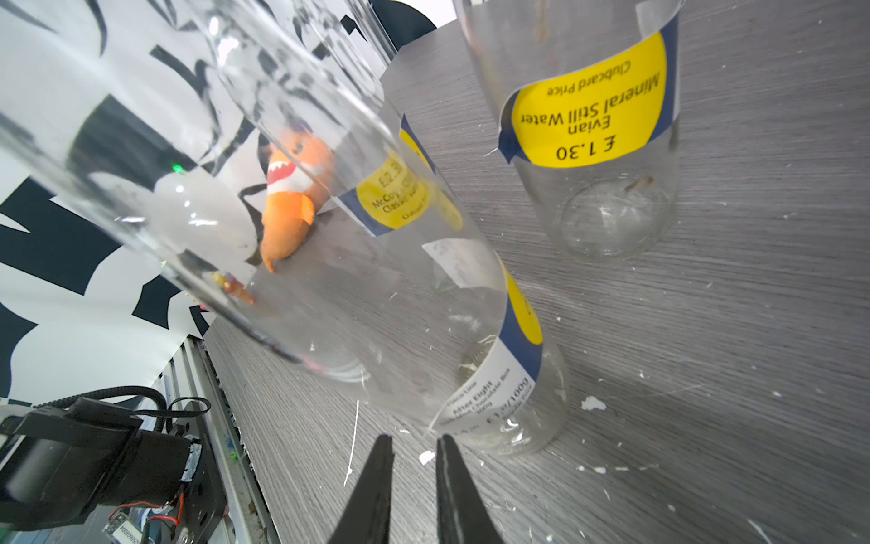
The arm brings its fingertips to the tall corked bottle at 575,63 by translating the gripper 49 mm right, 101 mm up and 53 mm forward.
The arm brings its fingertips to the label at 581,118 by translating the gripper 58 mm right, 86 mm up and 60 mm forward.
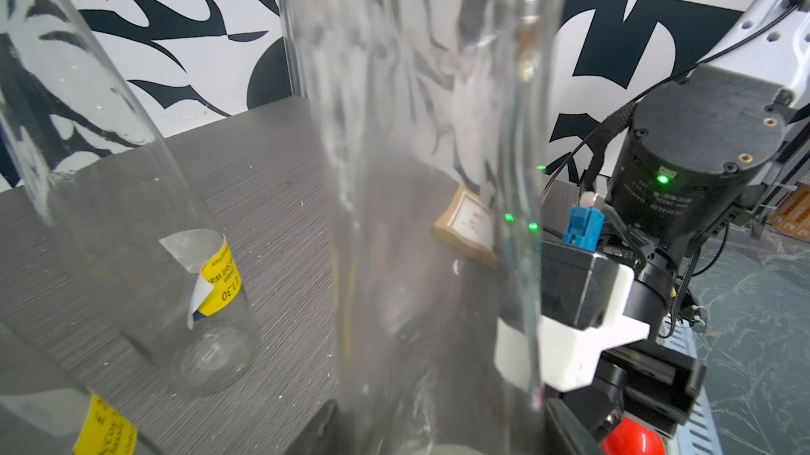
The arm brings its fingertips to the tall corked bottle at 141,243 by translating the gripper 164 mm left, 13 mm up and 90 mm forward.
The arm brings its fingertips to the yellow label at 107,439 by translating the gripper 152 mm left, 50 mm down and 26 mm forward.
